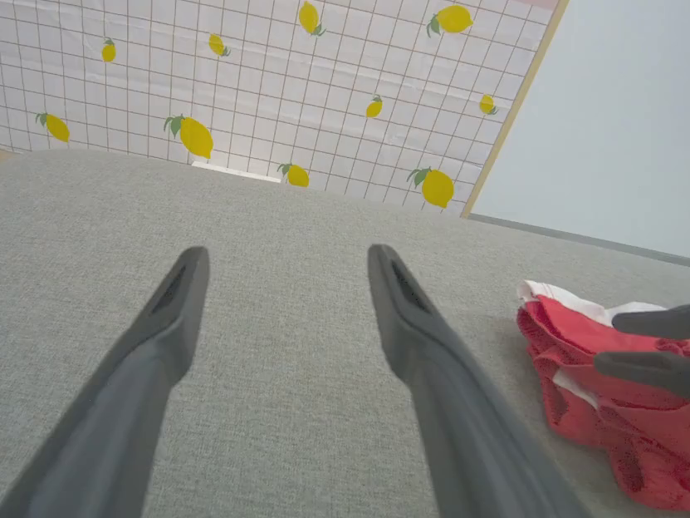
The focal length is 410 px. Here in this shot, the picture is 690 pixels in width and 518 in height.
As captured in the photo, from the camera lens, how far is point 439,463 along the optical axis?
0.078 meters

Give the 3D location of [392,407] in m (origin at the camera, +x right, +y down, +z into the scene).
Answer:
(0.026, 0.086, 0.249)

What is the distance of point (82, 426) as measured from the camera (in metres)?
0.058

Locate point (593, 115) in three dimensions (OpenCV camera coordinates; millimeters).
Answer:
(619, -365, 1108)

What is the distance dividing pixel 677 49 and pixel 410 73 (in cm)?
66.7

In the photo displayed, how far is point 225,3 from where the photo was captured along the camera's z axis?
754 mm

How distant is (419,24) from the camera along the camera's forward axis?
817 millimetres

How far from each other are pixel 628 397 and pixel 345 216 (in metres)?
0.264

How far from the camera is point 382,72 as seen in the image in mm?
863

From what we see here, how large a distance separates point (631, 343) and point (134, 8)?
3.094 feet

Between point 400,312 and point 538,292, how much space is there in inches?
9.54

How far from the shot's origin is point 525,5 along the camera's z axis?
818 millimetres

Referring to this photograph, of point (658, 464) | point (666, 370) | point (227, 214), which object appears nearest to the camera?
point (666, 370)

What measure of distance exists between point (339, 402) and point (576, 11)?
1.093 metres

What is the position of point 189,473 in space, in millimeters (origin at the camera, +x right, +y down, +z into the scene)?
(-73, 102, 187)

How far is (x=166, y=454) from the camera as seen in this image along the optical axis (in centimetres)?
19.0

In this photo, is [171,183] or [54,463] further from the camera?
[171,183]

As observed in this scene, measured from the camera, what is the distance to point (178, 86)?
0.836 meters

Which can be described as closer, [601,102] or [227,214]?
[227,214]

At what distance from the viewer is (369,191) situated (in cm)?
101.1

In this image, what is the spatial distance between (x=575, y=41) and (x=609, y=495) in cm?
105.6

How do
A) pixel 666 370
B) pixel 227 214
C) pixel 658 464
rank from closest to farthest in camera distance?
pixel 666 370 < pixel 658 464 < pixel 227 214

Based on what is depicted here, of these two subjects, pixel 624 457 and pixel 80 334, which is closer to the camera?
pixel 80 334
